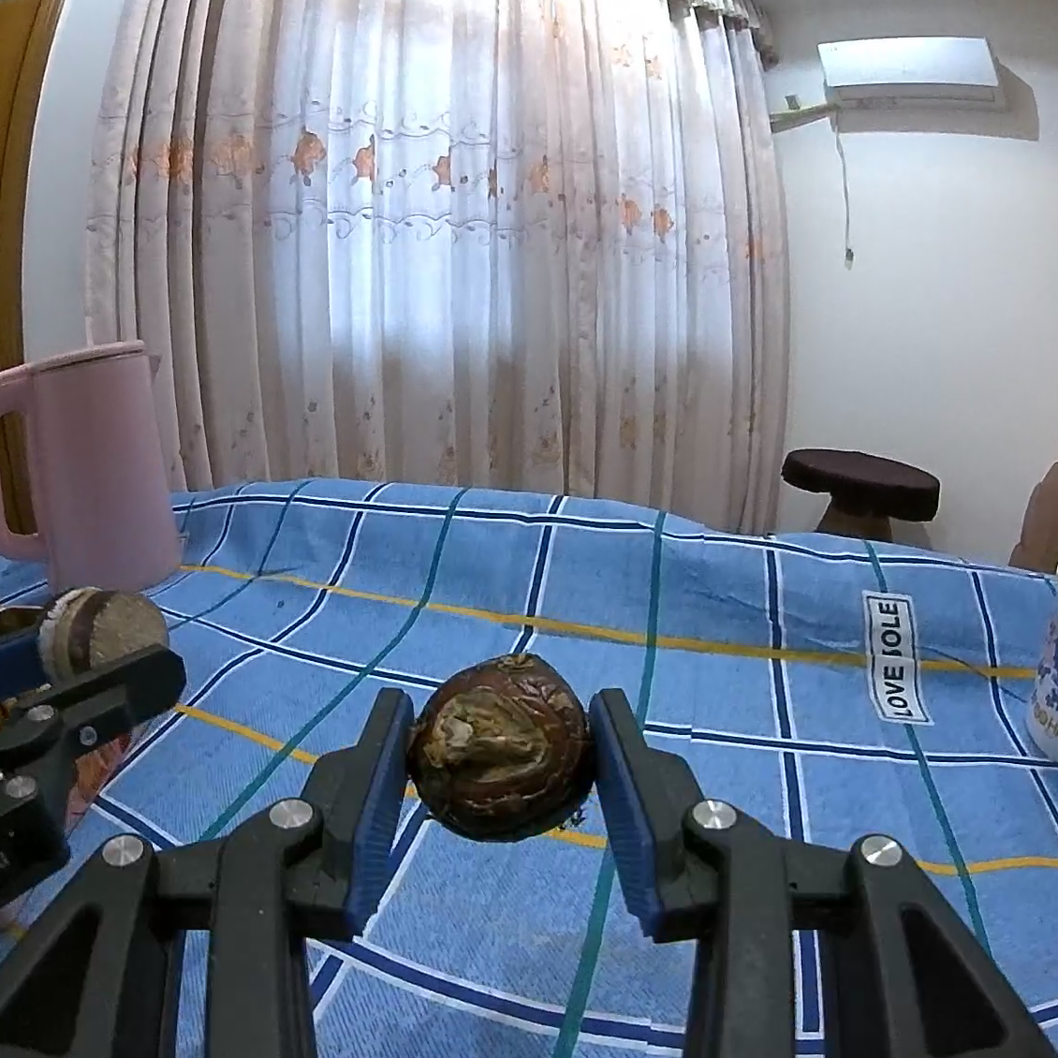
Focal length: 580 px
Suppose the round brown fruit near (502, 741) were placed in the pink jug's spot. Would it appear larger in the camera image than it does now?
no
Which way should a wrist camera swing, right or left, to re-center its view from the pink jug to the round brown fruit near (502, 741)?
right
With a dark bar growing down from the image's top, would the round brown fruit near (502, 741) stay uncovered longer than the pink jug?
yes
If the arm drove the camera straight at either of the pink jug or the round brown fruit near (502, 741) at the same speed, which would leave less time to stop before impact?
the round brown fruit
If the arm is centered on the round brown fruit near (502, 741) and needs to be centered on the pink jug, does it move right or left in the camera view?
left
